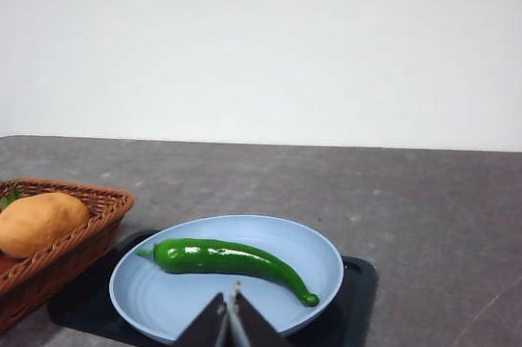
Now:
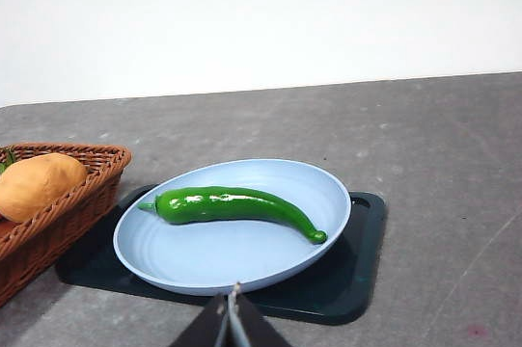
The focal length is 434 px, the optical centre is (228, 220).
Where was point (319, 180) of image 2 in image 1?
[314, 243]
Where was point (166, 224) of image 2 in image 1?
[162, 272]
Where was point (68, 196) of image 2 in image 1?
[69, 237]
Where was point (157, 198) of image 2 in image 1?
[156, 245]
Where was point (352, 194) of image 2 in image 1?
[344, 258]
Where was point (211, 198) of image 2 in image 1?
[209, 250]
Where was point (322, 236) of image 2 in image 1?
[314, 299]
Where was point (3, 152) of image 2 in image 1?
[7, 186]
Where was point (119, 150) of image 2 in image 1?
[122, 195]
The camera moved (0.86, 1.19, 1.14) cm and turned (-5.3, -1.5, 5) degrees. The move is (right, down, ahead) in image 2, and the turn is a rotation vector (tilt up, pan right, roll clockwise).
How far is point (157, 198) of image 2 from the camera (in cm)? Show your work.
Same point in image 1: (156, 245)
Lens distortion: small
Corrected for the turn = (156, 245) rotated by (5.3, 1.5, -5) degrees = (168, 211)
Disparity in y = 211 - 198 = 13 px
Pixels from centre = 211 - 220 = -9 px
Depth = (focal length · move down - pixels from centre · move ahead) / disparity = (434 · 1.19 - (-9) · 1.14) / 13 = (516.46 - (-10.26)) / 13 = 526.72 / 13 = 40.5 cm
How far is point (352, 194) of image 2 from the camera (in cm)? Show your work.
Same point in image 1: (344, 258)
Lens distortion: small
Corrected for the turn = (344, 258) rotated by (5.3, 1.5, -5) degrees = (357, 207)
Disparity in y = 207 - 194 = 13 px
Pixels from centre = 207 - 220 = -13 px
Depth = (focal length · move down - pixels from centre · move ahead) / disparity = (434 · 1.19 - (-13) · 1.14) / 13 = (516.46 - (-14.82)) / 13 = 531.28 / 13 = 40.9 cm
